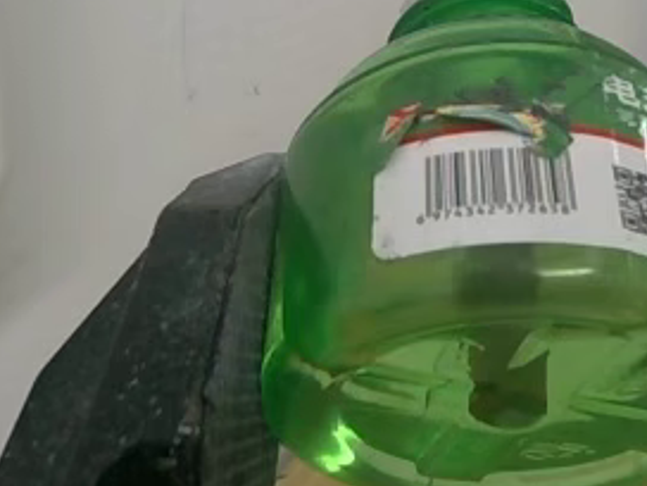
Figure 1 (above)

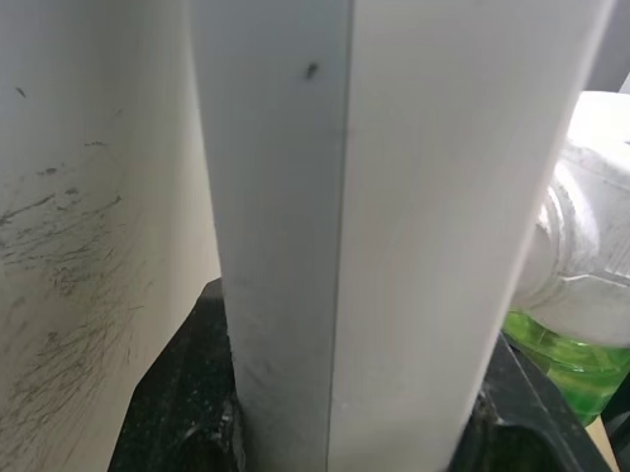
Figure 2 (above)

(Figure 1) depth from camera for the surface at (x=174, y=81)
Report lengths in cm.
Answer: Roughly 24.2 centimeters.
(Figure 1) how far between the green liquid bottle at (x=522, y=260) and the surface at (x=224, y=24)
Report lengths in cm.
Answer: Roughly 19.9 centimeters.
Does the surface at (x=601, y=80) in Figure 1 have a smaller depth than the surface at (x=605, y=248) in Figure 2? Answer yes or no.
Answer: Yes.
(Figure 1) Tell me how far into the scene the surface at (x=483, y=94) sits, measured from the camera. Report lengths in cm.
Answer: Roughly 7.3 centimeters.
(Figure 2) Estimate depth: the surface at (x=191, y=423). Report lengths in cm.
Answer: Roughly 5.7 centimeters.
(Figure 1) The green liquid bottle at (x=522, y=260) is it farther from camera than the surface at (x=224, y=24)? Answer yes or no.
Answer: No.
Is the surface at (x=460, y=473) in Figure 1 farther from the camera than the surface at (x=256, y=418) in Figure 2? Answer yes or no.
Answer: Yes.
